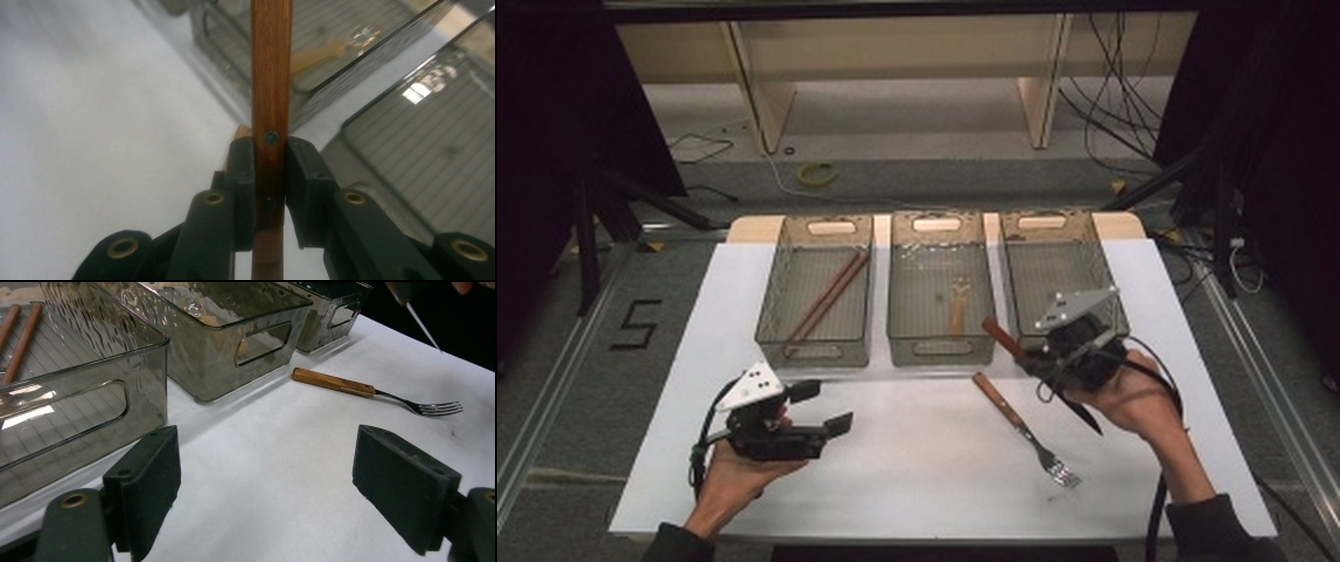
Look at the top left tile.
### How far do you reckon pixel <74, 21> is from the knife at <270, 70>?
292 millimetres or so.

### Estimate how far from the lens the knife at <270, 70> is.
Approximately 83 millimetres.

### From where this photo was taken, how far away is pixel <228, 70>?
The depth is 242 millimetres.

